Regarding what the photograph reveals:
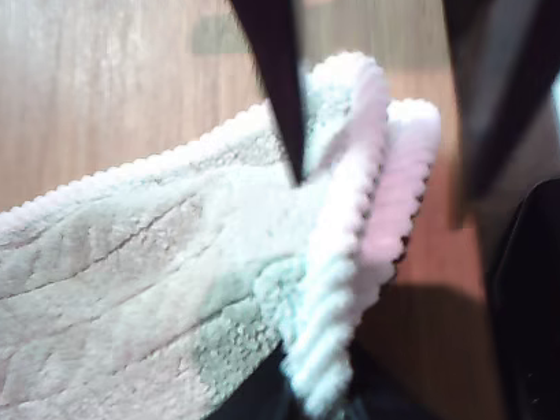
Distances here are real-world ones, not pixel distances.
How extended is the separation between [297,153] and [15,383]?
0.144 meters

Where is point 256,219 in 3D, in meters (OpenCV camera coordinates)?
(-0.008, 0.003, 0.214)

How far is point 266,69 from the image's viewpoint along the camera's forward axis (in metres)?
0.139

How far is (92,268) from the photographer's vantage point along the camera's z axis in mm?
231

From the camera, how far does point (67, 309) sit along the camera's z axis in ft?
0.748

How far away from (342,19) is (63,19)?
0.141 metres

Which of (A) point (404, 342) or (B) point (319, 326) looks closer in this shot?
(B) point (319, 326)

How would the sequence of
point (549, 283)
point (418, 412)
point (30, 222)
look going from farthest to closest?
point (30, 222)
point (549, 283)
point (418, 412)

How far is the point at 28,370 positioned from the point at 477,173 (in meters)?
0.170

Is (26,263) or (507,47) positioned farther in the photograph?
(26,263)

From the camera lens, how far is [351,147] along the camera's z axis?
5.69 inches

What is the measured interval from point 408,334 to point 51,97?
194 mm

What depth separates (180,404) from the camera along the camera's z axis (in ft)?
0.648

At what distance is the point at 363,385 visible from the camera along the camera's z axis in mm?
103

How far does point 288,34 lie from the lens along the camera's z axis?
0.441 ft

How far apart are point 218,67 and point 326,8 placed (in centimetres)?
5.1

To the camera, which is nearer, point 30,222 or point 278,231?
point 278,231

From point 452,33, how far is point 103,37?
0.158m

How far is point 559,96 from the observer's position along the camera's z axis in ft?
0.682

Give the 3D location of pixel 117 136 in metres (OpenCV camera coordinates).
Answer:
(-0.069, -0.032, 0.266)

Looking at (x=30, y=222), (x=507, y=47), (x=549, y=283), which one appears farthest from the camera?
(x=30, y=222)

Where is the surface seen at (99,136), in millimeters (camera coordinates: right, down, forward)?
(-78, -32, 270)

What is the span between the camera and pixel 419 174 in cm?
14.1
